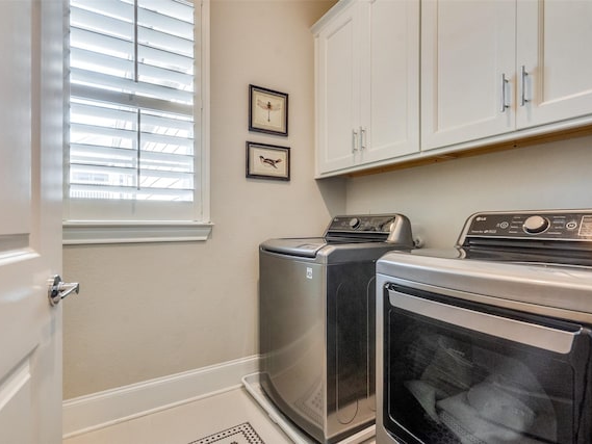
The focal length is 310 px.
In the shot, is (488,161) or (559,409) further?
(488,161)

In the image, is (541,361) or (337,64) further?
(337,64)

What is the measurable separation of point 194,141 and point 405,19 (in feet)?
4.09

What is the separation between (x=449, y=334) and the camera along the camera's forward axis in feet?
2.80

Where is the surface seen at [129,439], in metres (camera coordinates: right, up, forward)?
(-0.77, -1.00, 1.39)

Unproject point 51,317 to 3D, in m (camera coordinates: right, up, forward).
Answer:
(-0.61, -0.24, 0.75)

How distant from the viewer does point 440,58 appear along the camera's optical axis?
1.37m

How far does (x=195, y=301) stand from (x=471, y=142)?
1.58m

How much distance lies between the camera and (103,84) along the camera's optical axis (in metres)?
1.49

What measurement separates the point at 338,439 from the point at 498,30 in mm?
1745

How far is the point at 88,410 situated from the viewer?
1451mm

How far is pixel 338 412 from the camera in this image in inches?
51.6

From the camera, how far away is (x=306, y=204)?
2.14 m

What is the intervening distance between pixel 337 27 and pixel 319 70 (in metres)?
0.27

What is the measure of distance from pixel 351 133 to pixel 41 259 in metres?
1.59

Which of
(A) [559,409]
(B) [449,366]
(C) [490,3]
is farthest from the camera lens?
(C) [490,3]

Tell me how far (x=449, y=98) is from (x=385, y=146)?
1.22 ft

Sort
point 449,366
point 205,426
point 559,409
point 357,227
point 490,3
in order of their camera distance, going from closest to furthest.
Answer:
point 559,409 → point 449,366 → point 490,3 → point 205,426 → point 357,227

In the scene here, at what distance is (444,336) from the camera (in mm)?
869

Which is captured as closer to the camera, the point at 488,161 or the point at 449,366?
the point at 449,366

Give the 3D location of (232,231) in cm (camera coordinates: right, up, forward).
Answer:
(-39, -6, 185)

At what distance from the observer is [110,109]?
151cm

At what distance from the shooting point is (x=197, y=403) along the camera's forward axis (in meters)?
1.68
